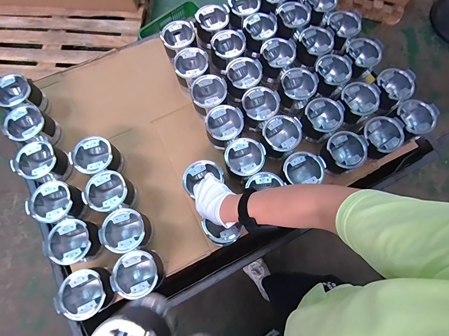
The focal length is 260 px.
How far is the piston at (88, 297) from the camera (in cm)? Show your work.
Edge pixels: (54, 298), (115, 298)
Real size ≈ 13.6 cm
Size in the image = 115 - 54 = 61 px
Distance from the camera = focal length · real size / size in the image = 260 · 13.6 / 61 = 58.0 cm
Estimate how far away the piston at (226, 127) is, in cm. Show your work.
Edge pixels: (223, 104), (223, 150)
Real size ≈ 12.1 cm
Size in the image = 150 - 104 = 46 px
Distance from the camera = focal length · real size / size in the image = 260 · 12.1 / 46 = 68.4 cm
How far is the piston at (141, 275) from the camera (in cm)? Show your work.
Edge pixels: (110, 276), (164, 275)
Real size ≈ 12.4 cm
Size in the image = √((164 - 110)² + (276 - 275)²) = 54 px
Distance from the camera = focal length · real size / size in the image = 260 · 12.4 / 54 = 59.7 cm
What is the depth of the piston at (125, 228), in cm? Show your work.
Edge pixels: (98, 231), (152, 230)
Real size ≈ 12.9 cm
Size in the image = √((152 - 98)² + (231 - 230)²) = 54 px
Distance from the camera = focal length · real size / size in the image = 260 · 12.9 / 54 = 62.1 cm
